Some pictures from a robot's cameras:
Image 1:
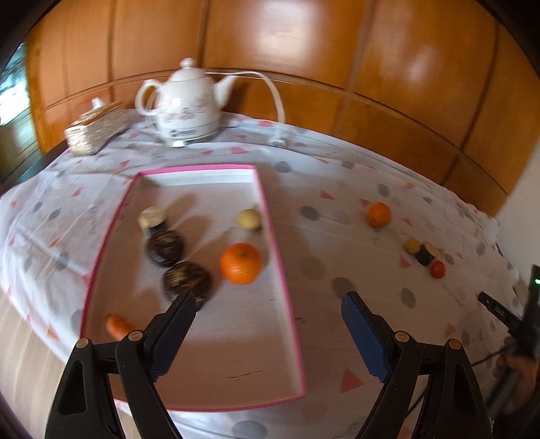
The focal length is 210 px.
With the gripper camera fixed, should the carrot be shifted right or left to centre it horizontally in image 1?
Right.
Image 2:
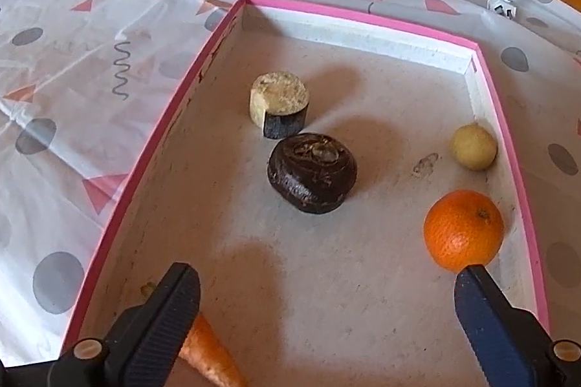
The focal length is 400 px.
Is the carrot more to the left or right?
Left.
